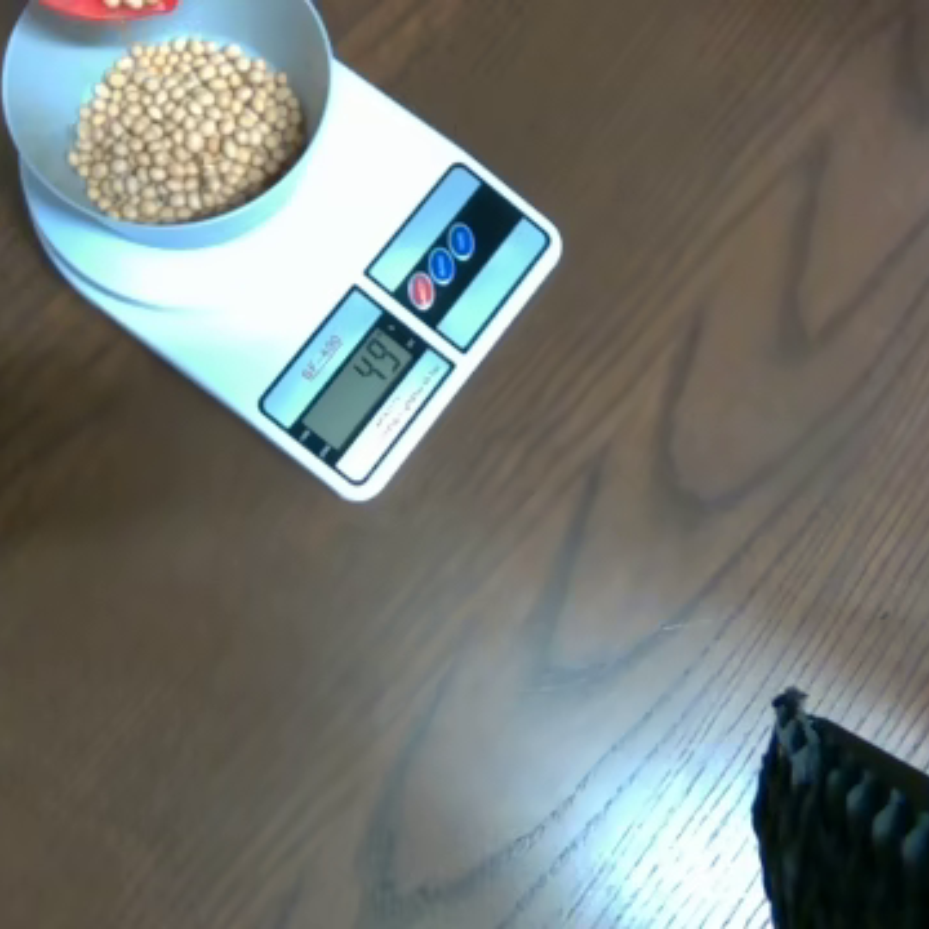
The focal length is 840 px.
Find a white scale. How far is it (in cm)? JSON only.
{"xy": [331, 321], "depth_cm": 35.4}
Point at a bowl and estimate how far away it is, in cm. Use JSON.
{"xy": [63, 50], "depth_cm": 32.1}
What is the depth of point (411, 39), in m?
0.404
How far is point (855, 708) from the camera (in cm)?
35.7
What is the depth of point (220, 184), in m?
0.330
